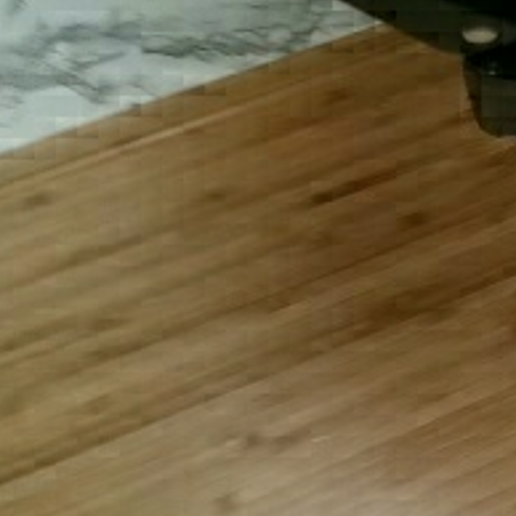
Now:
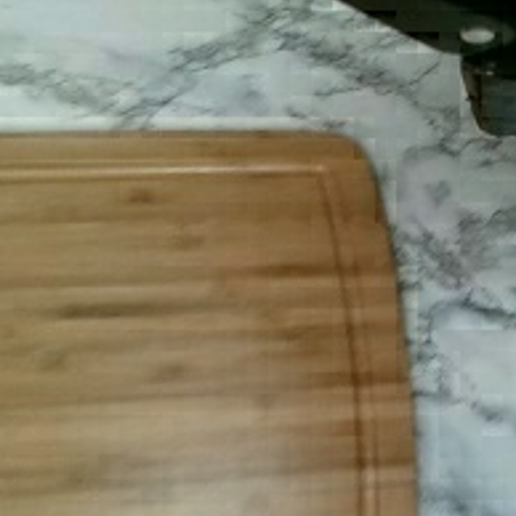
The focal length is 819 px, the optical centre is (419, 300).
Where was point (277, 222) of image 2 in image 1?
[446, 81]
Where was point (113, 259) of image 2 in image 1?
[331, 152]
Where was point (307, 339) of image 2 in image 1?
[508, 162]
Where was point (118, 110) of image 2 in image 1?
[278, 47]
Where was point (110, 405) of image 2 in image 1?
[379, 261]
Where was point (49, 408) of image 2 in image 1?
[333, 279]
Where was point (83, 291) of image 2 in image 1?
[320, 183]
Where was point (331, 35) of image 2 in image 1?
out of view
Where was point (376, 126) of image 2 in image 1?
out of view
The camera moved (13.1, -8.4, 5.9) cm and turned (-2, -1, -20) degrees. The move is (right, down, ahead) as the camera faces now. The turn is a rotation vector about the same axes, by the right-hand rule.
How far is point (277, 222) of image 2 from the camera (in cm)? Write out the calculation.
Match in image 1: (446, 81)
Lens distortion: small
Without the rotation = (446, 81) rotated by (2, 1, 20) degrees = (539, 76)
Disparity in x = 539 − 277 = 262 px
Pixels from centre = 539 − 419 = 120 px
Depth = (focal length × move right − pixels from centre × move ahead) / disparity = (819 × 13.1 − 120 × 5.9) / 262 = (10728.9 − 708) / 262 = 10020.9 / 262 = 38.2 cm
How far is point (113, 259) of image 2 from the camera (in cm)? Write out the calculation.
Match in image 1: (331, 152)
Lens distortion: small
Without the rotation = (331, 152) rotated by (2, 1, 20) degrees = (406, 104)
Disparity in x = 406 − 113 = 293 px
Pixels from centre = 406 − 419 = -13 px
Depth = (focal length × move right − pixels from centre × move ahead) / disparity = (819 × 13.1 − (-13) × 5.9) / 293 = (10728.9 − (-76.7)) / 293 = 10805.6 / 293 = 36.9 cm
